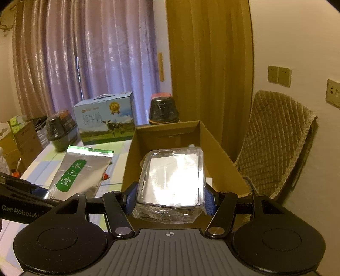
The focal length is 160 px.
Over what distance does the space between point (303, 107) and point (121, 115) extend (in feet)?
2.504

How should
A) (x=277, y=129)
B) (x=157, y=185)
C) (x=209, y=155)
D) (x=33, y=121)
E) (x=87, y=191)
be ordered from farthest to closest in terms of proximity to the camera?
(x=33, y=121) > (x=277, y=129) > (x=209, y=155) > (x=87, y=191) > (x=157, y=185)

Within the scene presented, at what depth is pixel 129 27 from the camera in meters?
1.189

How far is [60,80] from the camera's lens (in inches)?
51.34

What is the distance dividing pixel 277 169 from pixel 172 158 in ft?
2.242

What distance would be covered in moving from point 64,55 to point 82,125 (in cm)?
122.2

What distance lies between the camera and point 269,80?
2.181ft

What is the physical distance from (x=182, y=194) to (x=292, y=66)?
75.8 centimetres

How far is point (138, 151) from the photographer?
0.481 meters

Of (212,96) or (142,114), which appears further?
(142,114)

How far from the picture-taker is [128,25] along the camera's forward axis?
1180mm

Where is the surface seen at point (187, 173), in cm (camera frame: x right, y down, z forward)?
(1.6, 2.3, 13.6)

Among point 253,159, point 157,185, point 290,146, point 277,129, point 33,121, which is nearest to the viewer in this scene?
point 157,185

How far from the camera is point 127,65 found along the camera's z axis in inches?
54.51

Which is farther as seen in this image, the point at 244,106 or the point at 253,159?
the point at 244,106

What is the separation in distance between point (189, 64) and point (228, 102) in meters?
0.321

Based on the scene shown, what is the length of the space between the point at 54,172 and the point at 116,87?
1.189 m

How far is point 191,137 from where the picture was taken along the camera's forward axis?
0.528 meters

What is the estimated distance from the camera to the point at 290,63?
19.32 inches

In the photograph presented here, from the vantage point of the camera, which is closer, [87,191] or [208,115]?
[87,191]

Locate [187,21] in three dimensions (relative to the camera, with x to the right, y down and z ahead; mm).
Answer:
(93, -636, 617)

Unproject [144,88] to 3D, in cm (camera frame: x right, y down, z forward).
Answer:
(-24.4, -58.2, 149.6)

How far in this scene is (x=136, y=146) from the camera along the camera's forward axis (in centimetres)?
47.4
